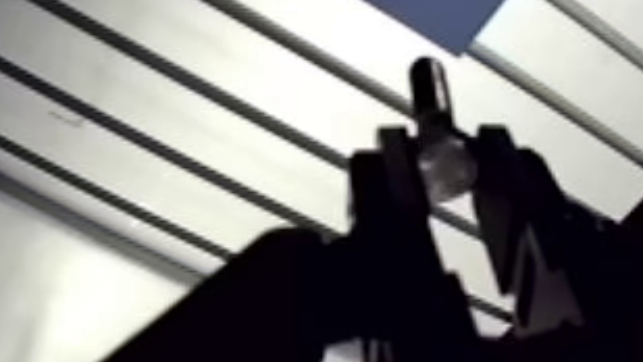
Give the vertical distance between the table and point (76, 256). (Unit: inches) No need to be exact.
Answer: 0
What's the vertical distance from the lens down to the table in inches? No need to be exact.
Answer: 15
